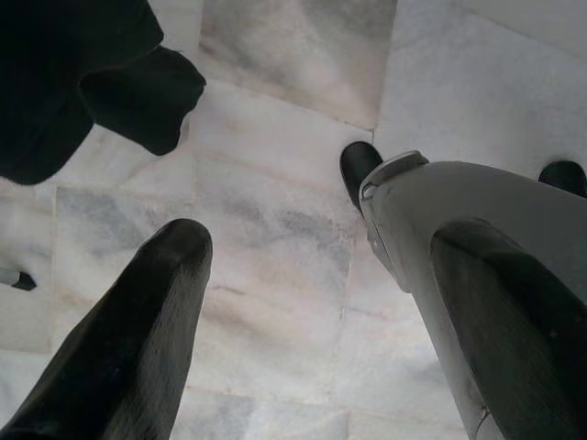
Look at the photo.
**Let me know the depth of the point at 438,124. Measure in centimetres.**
55.7

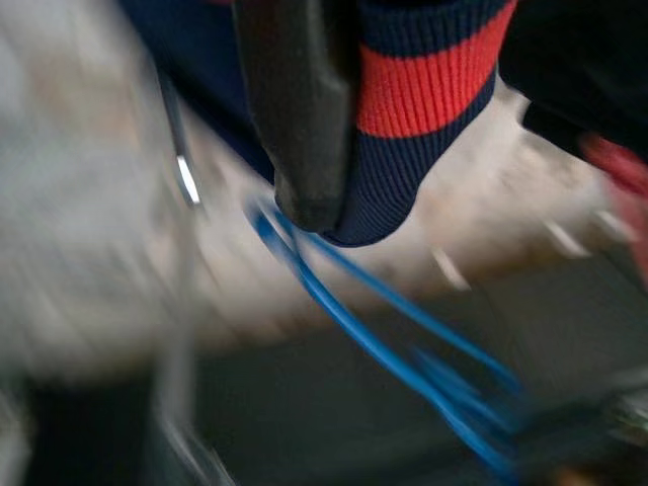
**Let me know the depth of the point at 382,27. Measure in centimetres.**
6.2

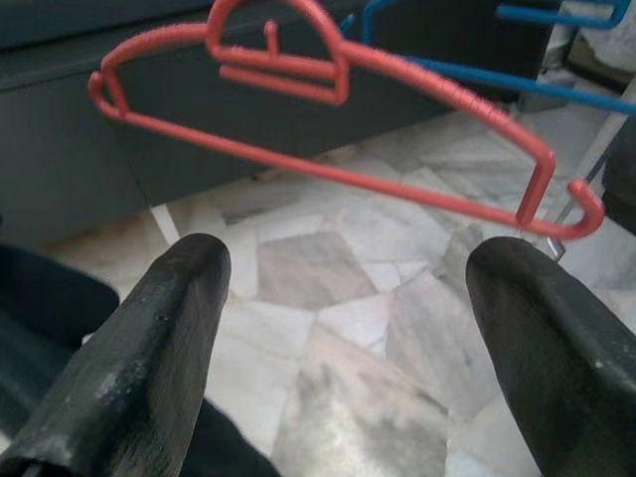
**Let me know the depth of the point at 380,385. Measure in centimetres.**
78.1

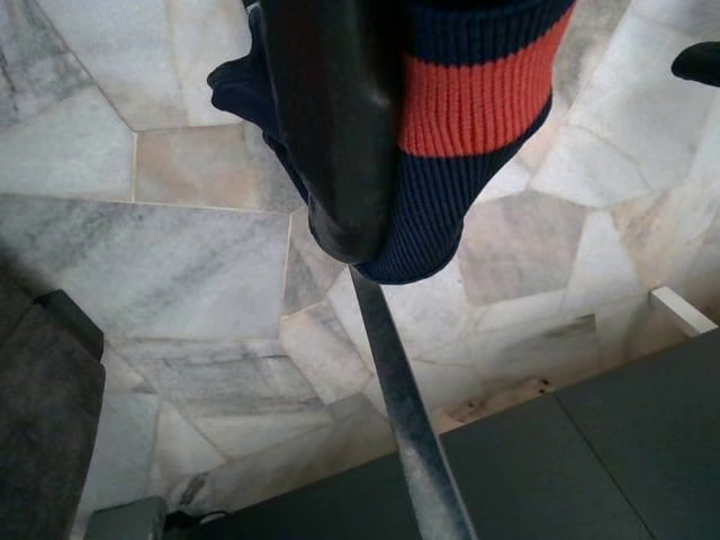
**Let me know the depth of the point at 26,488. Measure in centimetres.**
51.8

